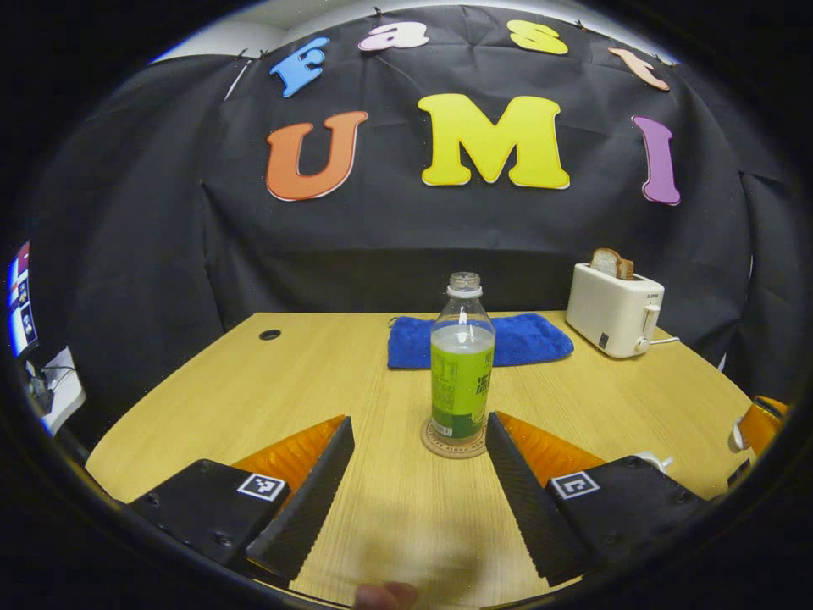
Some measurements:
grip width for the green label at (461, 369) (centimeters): 5.0
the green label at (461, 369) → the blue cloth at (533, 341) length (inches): 11.5
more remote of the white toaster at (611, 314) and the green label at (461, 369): white toaster
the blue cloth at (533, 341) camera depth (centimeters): 44.9
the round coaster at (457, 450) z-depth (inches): 9.8
